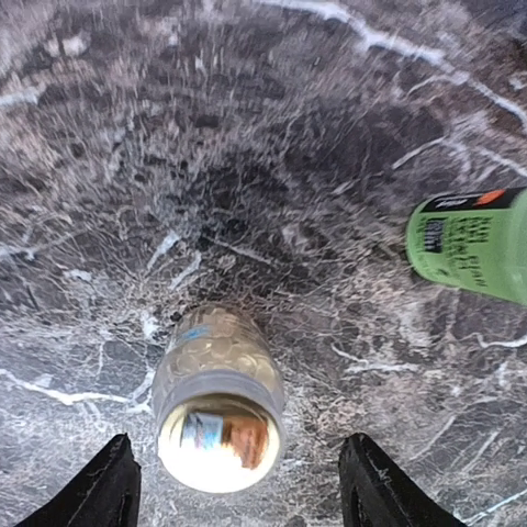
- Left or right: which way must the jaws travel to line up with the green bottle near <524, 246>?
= right
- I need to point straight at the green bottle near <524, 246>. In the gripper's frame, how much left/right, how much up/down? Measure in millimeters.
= right 99, up 48
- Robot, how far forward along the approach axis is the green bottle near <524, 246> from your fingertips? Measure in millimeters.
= 36
